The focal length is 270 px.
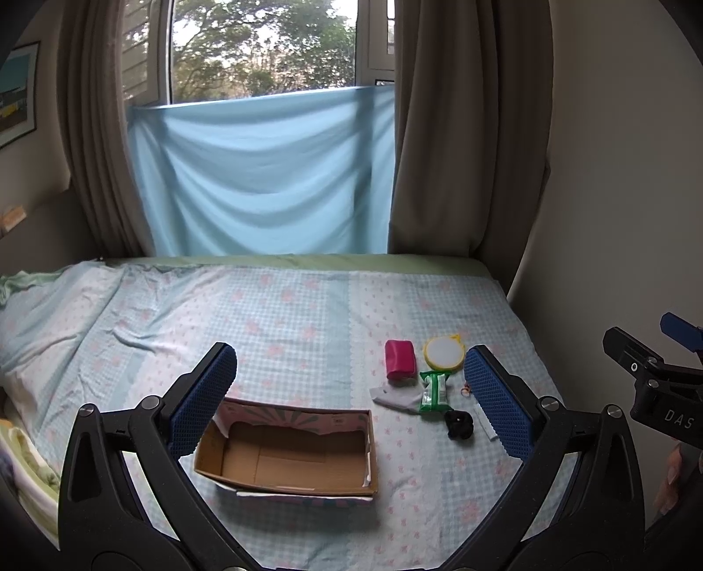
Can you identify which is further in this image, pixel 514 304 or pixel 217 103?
pixel 514 304

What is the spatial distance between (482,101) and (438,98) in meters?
0.14

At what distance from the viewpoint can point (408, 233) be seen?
1.02 metres

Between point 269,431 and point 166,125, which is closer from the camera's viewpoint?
point 269,431

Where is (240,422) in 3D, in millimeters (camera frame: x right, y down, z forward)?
(-244, 339, 491)

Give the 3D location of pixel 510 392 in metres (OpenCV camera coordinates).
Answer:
(0.056, 0.044, 0.077)

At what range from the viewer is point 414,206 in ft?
3.09

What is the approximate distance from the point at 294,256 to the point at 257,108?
0.63m

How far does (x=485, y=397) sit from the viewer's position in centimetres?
9.3

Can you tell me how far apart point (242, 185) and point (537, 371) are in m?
1.28

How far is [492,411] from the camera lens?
0.280 feet

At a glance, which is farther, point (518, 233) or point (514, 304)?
point (514, 304)

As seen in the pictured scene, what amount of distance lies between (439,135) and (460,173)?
0.14 meters

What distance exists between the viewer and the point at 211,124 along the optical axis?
36.21 inches

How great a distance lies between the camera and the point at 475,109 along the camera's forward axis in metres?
0.67

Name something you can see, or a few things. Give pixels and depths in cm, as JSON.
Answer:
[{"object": "open box", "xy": [285, 456], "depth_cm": 44.4}]

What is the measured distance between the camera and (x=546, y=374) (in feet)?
1.81

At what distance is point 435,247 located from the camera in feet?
3.38
